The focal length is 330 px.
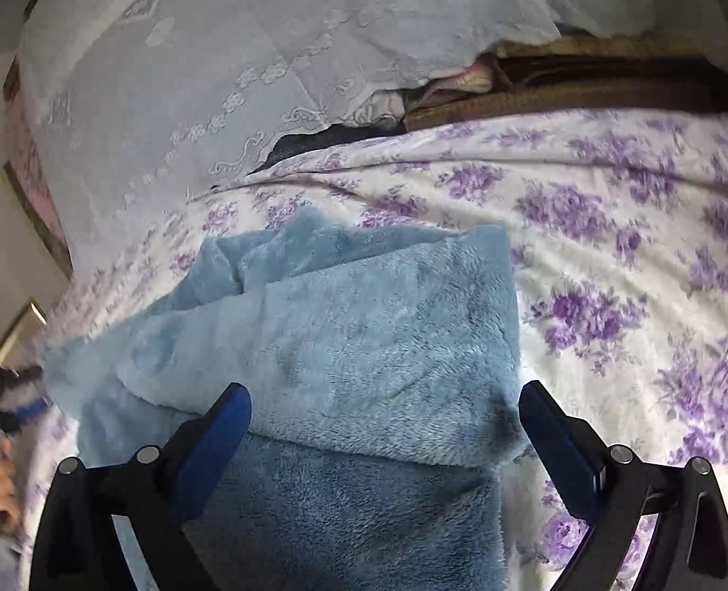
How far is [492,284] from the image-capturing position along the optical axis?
16.1 cm

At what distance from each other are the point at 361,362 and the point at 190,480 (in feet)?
0.315

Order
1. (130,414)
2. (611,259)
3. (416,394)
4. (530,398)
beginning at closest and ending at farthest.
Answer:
(530,398) < (416,394) < (611,259) < (130,414)

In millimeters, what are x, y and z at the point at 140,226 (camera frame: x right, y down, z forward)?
(-640, -191, 770)

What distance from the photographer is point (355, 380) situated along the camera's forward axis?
0.477ft

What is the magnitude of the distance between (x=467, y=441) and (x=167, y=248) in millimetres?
545

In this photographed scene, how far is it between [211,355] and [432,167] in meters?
0.255

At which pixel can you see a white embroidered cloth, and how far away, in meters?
[222, 60], 0.503 meters

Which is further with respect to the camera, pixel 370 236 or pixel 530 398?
pixel 370 236

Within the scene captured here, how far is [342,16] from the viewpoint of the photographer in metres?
0.413

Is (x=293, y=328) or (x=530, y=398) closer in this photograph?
(x=530, y=398)

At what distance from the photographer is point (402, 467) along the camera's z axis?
118mm

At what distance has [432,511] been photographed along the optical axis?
0.099 m

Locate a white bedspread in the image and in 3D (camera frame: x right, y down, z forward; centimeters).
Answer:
[652,260], at (16.8, -2.1, 13.8)

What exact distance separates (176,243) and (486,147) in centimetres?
47.3

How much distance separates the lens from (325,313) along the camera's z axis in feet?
0.615

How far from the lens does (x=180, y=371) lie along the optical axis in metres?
0.201

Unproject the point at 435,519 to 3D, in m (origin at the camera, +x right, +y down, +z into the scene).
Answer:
(0.024, 0.080, 0.096)

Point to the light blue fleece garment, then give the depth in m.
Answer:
[329,334], 0.171 m

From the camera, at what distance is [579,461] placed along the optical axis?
0.206 feet
